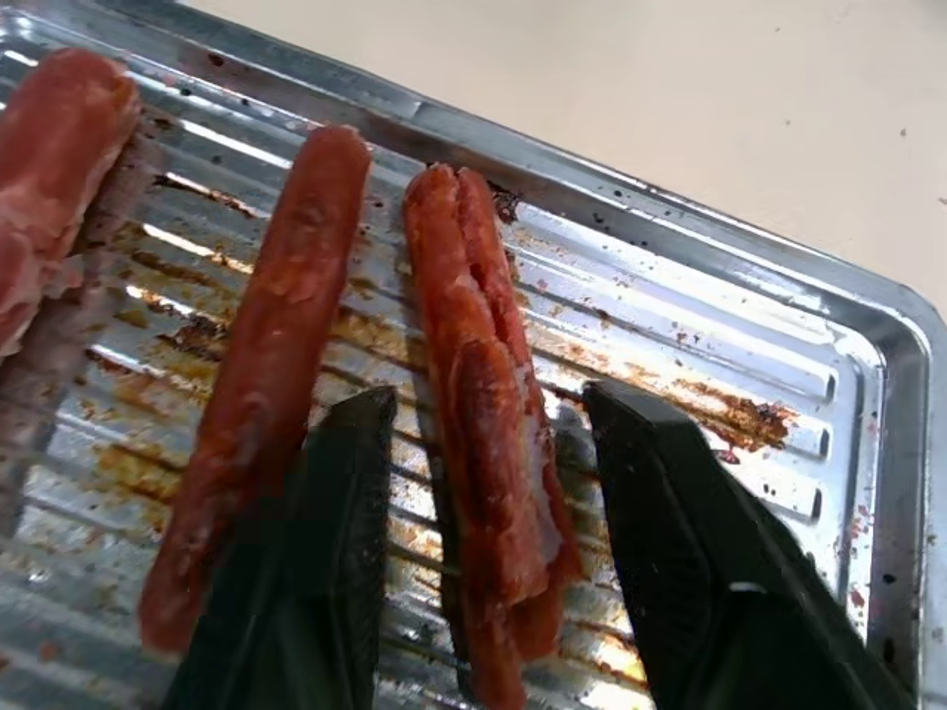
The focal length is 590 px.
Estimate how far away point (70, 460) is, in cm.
9.6
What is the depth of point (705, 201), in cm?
13.4
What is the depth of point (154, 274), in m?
0.11
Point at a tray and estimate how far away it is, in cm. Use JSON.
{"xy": [804, 358], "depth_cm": 12.3}
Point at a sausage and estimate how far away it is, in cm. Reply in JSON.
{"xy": [252, 429], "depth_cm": 9.0}
